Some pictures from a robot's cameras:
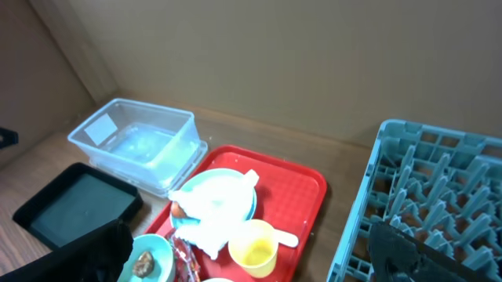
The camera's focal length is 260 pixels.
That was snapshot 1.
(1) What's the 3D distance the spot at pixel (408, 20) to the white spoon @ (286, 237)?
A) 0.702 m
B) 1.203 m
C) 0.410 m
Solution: C
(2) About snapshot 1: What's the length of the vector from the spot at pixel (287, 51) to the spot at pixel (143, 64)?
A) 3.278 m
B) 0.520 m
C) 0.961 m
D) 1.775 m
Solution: B
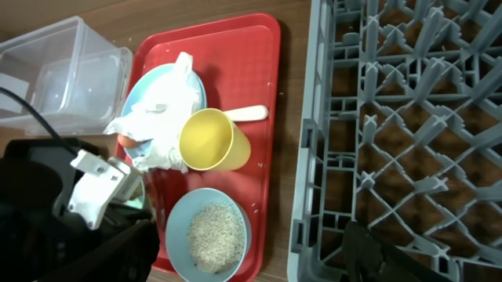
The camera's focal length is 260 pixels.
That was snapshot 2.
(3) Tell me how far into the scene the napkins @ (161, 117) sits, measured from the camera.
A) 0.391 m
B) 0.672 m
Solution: A
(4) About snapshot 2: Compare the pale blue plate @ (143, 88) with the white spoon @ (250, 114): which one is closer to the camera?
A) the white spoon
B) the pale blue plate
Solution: A
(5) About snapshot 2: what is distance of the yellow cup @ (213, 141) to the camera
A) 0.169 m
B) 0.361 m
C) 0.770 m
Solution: B
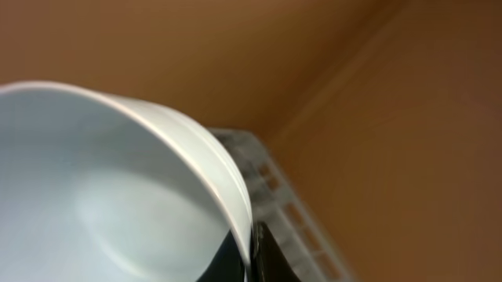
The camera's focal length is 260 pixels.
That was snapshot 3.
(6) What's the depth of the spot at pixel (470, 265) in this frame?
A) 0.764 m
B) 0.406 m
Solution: B
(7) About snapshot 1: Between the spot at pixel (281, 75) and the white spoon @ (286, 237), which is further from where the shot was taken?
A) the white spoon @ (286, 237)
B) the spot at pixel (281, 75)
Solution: B
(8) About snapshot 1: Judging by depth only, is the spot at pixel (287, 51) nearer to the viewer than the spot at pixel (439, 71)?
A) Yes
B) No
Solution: B
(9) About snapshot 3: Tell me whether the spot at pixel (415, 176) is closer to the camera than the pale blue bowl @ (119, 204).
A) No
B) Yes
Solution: A
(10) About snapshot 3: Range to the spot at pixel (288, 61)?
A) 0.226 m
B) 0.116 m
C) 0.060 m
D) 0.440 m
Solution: D
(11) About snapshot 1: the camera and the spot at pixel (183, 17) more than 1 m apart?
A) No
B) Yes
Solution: A
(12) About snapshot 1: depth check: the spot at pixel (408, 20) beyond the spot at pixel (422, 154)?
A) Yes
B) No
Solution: B
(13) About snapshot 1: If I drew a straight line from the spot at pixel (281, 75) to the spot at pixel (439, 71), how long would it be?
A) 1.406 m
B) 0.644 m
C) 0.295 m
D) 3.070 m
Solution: C
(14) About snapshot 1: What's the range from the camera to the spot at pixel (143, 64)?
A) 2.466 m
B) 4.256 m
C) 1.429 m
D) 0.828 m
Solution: D
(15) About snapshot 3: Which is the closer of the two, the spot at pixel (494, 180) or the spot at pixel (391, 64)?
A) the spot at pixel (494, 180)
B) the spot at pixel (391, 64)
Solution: A
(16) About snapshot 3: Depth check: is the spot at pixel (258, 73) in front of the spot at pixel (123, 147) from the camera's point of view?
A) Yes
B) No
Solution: B
